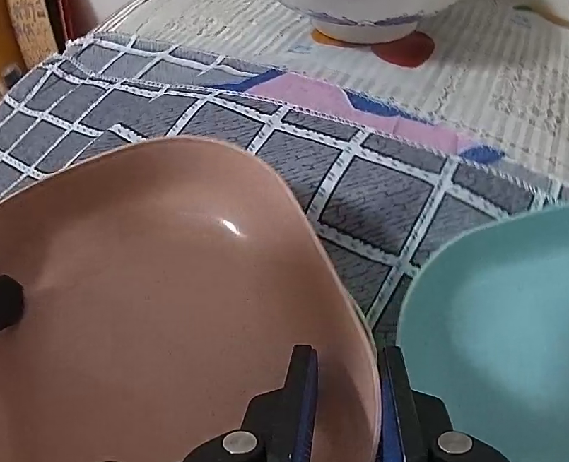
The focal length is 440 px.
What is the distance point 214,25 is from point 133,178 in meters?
0.189

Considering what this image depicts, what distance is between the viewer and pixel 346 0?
208 mm

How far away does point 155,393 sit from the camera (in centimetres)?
13.3

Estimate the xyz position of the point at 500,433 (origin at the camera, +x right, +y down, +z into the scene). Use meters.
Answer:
(0.073, 0.070, 0.125)

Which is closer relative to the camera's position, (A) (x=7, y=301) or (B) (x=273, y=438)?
(B) (x=273, y=438)

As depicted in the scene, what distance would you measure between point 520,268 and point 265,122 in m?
0.134

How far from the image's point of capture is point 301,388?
9.4cm

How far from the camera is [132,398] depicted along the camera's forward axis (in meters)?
0.132

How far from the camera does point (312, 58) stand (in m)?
0.258

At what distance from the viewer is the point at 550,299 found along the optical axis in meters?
0.145

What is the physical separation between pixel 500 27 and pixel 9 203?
1.052ft

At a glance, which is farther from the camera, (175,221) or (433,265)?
(175,221)

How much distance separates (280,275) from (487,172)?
0.103 meters

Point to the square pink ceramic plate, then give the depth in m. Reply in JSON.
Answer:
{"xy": [140, 333], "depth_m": 0.143}

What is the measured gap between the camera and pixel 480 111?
0.217 metres

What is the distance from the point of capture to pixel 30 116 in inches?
10.43

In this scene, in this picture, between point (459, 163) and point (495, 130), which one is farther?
point (495, 130)

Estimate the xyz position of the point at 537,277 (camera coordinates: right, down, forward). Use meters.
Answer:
(0.098, 0.018, 0.148)
